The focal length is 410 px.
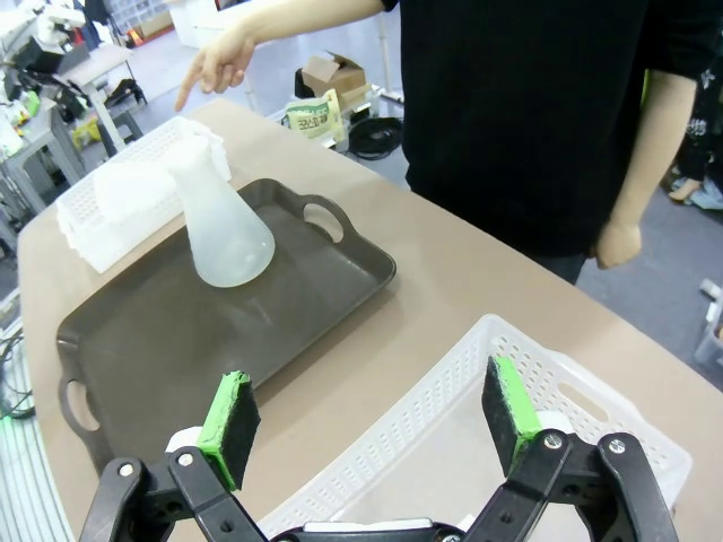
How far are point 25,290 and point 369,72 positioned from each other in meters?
2.96

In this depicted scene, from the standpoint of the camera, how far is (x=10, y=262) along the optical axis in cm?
211.4

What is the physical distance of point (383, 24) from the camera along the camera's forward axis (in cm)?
214.7

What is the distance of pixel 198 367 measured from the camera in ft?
1.35

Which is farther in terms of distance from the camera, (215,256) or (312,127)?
(312,127)

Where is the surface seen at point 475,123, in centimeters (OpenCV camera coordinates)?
(13.7, -19.0, 46.3)

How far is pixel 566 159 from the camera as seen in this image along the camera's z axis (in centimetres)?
42.6

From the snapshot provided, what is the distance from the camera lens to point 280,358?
0.41 metres

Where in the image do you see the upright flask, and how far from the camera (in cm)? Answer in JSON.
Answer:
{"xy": [221, 220], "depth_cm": 41.9}

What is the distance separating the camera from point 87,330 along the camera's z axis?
46.7 cm

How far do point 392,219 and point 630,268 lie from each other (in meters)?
1.35

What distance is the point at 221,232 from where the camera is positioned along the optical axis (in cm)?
42.5

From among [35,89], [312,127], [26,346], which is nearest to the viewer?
[35,89]

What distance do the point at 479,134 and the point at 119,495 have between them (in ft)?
1.63

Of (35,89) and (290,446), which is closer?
(290,446)

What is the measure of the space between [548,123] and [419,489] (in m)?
0.40

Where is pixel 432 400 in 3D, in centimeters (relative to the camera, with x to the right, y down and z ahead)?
(5.6, 9.8, 31.8)

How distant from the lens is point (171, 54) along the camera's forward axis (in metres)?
4.57
